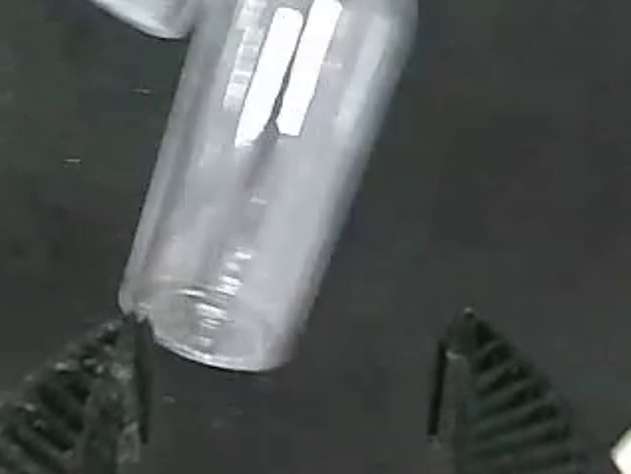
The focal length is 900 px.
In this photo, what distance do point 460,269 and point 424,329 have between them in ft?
0.064

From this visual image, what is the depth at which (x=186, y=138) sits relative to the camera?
0.190 meters

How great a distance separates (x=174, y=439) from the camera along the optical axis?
0.249 meters

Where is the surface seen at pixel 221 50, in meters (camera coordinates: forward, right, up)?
(0.183, -0.019, 0.038)

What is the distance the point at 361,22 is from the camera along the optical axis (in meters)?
0.181

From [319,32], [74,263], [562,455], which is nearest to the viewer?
[562,455]

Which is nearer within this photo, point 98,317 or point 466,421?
point 466,421

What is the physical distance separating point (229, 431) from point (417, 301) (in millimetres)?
63

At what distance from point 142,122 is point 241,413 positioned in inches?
3.46

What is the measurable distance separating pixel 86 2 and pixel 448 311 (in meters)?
0.125

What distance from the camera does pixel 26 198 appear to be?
0.697 ft

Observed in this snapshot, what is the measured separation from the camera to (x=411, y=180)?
23.3cm

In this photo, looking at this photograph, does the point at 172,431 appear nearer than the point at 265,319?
No

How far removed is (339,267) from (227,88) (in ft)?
0.232

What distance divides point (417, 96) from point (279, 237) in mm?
56

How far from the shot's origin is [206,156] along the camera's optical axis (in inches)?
7.41

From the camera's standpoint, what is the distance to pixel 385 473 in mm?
268

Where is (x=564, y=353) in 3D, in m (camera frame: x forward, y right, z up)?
(0.262, 0.069, -0.033)

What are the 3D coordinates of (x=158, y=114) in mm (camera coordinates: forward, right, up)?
(212, -37, 29)

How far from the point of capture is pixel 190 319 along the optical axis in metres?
0.196

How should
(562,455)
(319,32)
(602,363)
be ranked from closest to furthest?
1. (562,455)
2. (319,32)
3. (602,363)

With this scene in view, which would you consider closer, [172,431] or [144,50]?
[144,50]

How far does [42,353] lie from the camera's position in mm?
230
